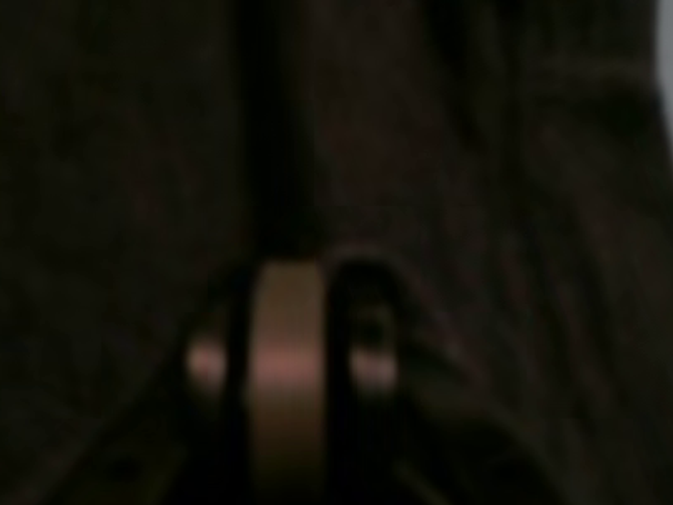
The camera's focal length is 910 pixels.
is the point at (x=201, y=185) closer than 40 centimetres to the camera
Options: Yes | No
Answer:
Yes
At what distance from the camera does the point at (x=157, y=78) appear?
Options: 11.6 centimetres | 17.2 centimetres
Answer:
17.2 centimetres
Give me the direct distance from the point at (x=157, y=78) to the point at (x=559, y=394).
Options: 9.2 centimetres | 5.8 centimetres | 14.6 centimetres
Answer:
9.2 centimetres
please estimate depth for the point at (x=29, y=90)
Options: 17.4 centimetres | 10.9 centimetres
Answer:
17.4 centimetres
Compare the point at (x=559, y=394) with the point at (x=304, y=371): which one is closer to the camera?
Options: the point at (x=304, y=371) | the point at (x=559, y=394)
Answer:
the point at (x=304, y=371)
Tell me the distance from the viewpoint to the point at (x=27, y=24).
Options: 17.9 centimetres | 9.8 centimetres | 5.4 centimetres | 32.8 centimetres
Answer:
17.9 centimetres
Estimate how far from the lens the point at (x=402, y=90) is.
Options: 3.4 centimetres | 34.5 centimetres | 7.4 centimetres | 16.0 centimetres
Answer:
16.0 centimetres
